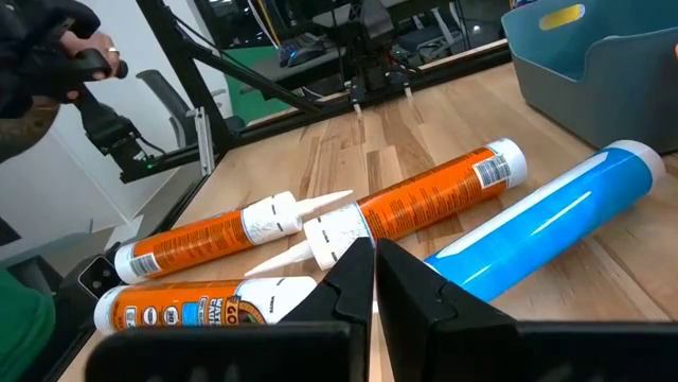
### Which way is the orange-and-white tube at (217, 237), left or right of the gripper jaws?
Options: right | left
left

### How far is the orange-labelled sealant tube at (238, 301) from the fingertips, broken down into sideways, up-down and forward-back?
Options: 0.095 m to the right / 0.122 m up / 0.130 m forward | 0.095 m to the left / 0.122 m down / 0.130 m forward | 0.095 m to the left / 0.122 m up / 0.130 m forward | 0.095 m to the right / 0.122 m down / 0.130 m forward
0.095 m to the left / 0.122 m down / 0.130 m forward

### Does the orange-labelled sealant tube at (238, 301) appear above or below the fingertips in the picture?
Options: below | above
below

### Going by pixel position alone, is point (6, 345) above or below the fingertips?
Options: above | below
below

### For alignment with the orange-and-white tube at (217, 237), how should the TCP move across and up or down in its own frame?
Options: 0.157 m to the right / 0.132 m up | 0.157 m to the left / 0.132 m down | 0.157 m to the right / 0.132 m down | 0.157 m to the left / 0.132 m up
0.157 m to the left / 0.132 m down

